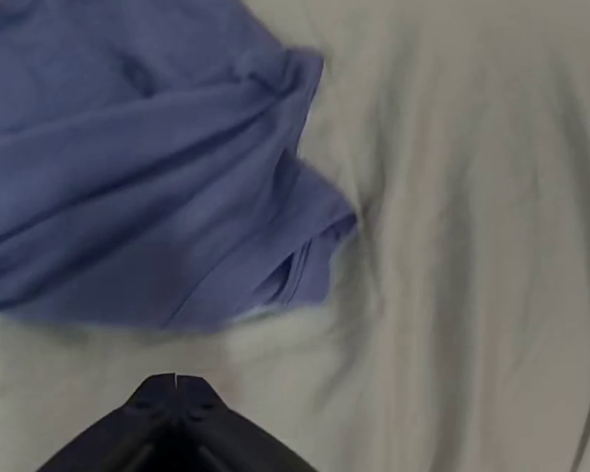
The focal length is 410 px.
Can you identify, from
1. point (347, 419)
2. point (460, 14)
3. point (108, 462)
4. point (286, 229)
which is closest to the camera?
point (108, 462)

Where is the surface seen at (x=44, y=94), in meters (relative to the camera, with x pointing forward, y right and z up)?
(0.238, -0.170, 0.100)

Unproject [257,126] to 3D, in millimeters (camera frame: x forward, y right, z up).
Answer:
(211, -18, 57)

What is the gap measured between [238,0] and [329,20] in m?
0.069

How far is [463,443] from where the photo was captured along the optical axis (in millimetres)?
155

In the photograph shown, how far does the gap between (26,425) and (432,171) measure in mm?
235

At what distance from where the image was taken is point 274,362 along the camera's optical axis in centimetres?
17.0

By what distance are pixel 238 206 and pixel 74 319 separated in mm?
95

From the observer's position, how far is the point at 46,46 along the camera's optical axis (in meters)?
0.258

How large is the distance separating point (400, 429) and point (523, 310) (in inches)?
3.05

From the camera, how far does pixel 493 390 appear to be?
0.164 m

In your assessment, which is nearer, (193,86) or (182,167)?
(182,167)

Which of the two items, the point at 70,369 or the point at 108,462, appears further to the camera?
the point at 70,369

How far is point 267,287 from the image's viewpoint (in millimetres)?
180

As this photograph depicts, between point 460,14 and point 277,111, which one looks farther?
point 460,14

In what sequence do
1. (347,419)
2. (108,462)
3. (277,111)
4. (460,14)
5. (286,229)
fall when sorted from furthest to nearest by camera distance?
(460,14) > (277,111) > (286,229) > (347,419) > (108,462)

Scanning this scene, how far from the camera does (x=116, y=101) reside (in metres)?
0.230

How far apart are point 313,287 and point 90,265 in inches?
4.16

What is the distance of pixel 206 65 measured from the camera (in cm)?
23.7

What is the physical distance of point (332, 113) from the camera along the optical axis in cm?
22.7

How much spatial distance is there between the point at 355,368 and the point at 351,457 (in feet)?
0.120

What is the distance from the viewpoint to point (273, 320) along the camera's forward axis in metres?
0.178

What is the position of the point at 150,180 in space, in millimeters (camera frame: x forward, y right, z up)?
(190, -69, 27)
